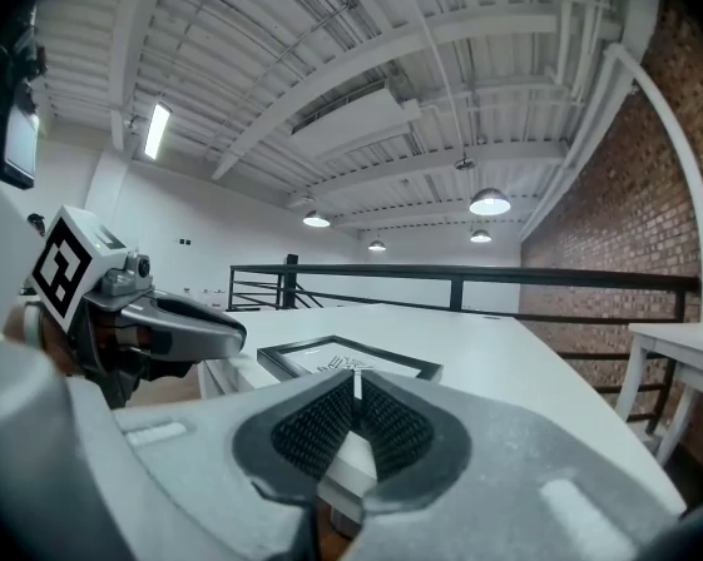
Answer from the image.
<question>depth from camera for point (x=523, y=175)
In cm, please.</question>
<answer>Depth: 248.8 cm.</answer>
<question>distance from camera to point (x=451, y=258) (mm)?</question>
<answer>Depth: 5162 mm.</answer>
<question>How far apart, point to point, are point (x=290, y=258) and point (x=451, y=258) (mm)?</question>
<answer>It's about 4458 mm.</answer>
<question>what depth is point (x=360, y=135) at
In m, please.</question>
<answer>I'd say 1.987 m.</answer>
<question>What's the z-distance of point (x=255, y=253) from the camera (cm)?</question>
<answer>Looks like 399.1 cm.</answer>
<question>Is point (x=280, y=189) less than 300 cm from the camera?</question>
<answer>no</answer>
